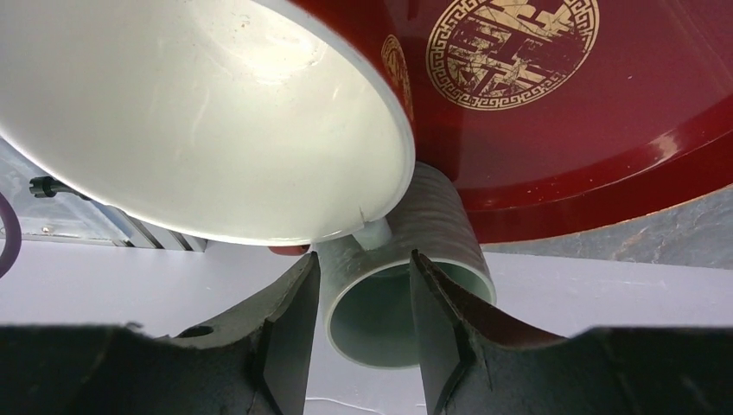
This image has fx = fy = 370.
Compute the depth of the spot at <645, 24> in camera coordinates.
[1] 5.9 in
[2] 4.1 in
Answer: [1]
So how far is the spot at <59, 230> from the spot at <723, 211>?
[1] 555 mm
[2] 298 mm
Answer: [1]
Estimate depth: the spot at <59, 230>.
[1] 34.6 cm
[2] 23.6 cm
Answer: [1]
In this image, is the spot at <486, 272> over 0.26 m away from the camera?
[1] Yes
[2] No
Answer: [2]
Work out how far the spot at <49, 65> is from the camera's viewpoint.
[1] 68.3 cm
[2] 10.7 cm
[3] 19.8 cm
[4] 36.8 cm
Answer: [2]
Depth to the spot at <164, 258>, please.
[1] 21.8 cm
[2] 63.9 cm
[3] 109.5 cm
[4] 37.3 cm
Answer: [4]
